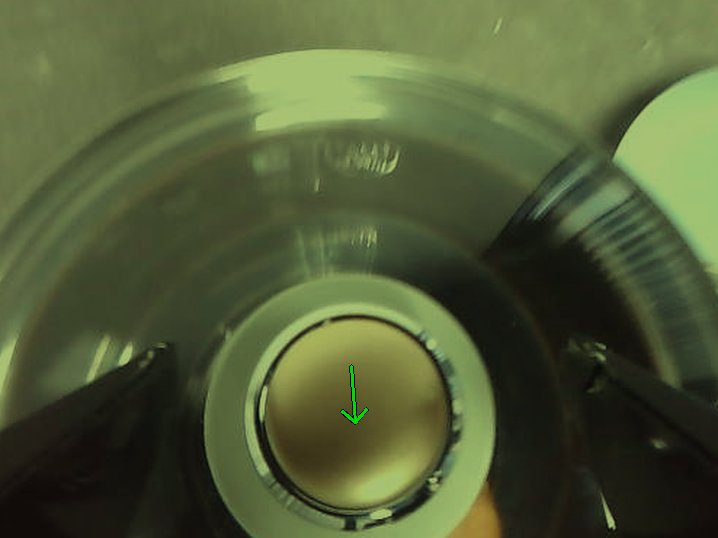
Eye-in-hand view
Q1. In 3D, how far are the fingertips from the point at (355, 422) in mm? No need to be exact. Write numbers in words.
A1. Seventeen millimetres

